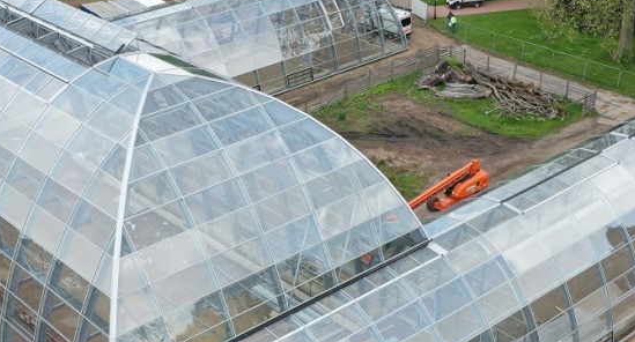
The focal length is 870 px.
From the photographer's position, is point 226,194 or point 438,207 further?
point 438,207

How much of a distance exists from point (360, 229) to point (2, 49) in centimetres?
1339

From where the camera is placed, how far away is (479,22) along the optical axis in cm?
5685

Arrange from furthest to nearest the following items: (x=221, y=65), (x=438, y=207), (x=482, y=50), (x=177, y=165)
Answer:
(x=482, y=50), (x=221, y=65), (x=438, y=207), (x=177, y=165)

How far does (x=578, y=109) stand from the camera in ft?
148

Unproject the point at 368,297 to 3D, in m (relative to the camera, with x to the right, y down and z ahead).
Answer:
(1.42, 3.56, 24.73)

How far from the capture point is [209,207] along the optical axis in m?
23.5

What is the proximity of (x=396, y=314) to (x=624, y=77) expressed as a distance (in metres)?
29.8

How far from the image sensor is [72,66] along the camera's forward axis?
88.5ft

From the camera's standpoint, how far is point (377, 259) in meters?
26.6

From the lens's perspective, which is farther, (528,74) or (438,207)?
(528,74)

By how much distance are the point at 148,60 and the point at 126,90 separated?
198cm

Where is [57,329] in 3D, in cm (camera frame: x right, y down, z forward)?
(-689, 421, 2299)

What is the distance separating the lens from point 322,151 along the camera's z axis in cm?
2616

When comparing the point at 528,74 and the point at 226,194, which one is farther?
the point at 528,74

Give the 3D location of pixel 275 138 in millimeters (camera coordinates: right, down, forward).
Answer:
(-1227, -970, 25629)

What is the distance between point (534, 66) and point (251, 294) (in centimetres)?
3158

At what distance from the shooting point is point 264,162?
81.9 feet

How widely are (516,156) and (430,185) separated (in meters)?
4.92

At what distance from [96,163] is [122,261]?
319 centimetres

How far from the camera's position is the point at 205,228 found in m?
23.3

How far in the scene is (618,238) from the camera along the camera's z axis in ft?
93.1

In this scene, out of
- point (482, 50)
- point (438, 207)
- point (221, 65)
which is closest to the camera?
point (438, 207)
